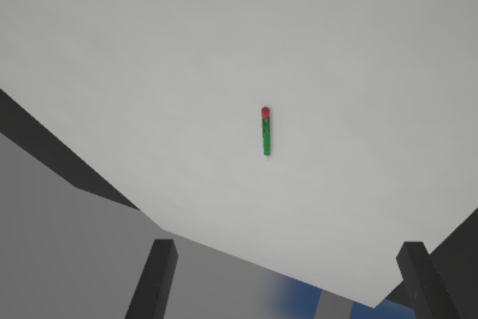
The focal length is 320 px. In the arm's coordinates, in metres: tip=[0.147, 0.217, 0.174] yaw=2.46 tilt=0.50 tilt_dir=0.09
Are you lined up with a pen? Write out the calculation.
Pen: pixel (266, 131)
Spot straight below the gripper: (376, 5)
Gap right in the image ~ -0.075 m
Gap up in the image ~ -0.171 m
Image right, in the arm's axes = (cos(yaw), sin(yaw)) = (cos(2.46), sin(2.46)) = (-0.777, 0.630)
Image up, in the arm's axes = (-sin(yaw), cos(yaw)) = (-0.630, -0.777)
Move = gap right * image right + gap up * image up = -0.075 * (-0.777, 0.630) + (-0.171) * (-0.630, -0.777) = (0.166, 0.086) m
Target = tip + move = (0.147, 0.217) + (0.166, 0.086) = (0.313, 0.303) m
Length of the move = sqrt(0.166**2 + 0.086**2) = 0.187 m
Lined up (within 0.02 m)? 0.187 >= 0.02, so no
